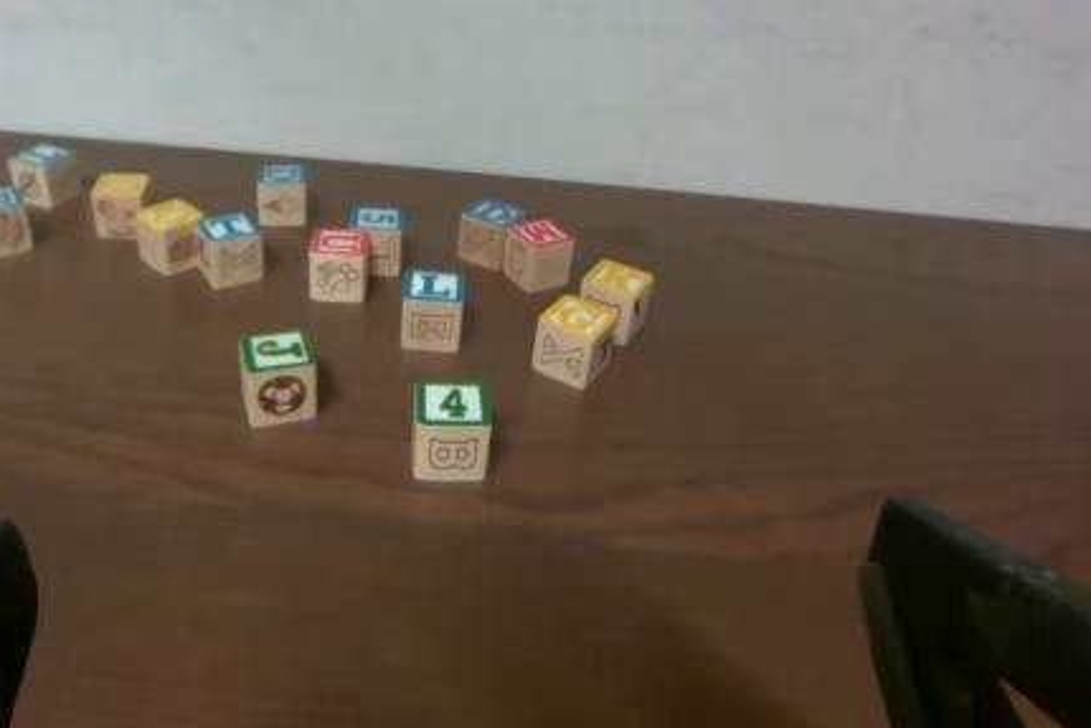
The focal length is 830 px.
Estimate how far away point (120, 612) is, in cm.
27.9
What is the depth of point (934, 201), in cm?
60.4
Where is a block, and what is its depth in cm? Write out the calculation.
Pixel: (275, 353)
Edge pixels: (279, 333), (279, 422)
Span in pixels = 422 - 333 = 89 px
Physical span ~ 3.9 cm
Depth = focal length * physical span / span in pixels = 830 * 3.9 / 89 = 36.4 cm
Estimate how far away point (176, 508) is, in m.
0.320
